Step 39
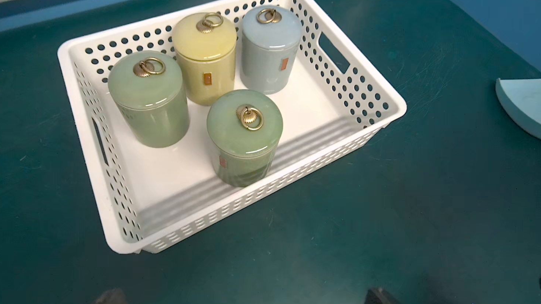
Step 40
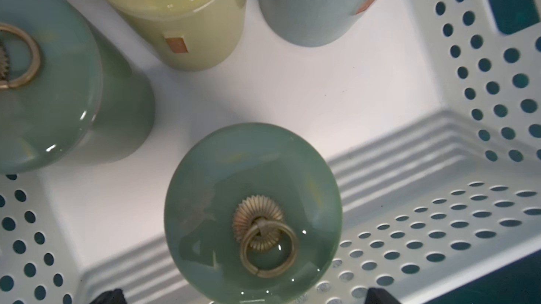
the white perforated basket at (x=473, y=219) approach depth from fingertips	5.3 cm.
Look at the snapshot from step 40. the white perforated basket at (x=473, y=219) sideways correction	13.5 cm to the right.
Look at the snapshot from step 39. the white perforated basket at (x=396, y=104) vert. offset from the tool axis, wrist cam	0.5 cm up.
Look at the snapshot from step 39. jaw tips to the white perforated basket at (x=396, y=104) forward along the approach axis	21.9 cm.
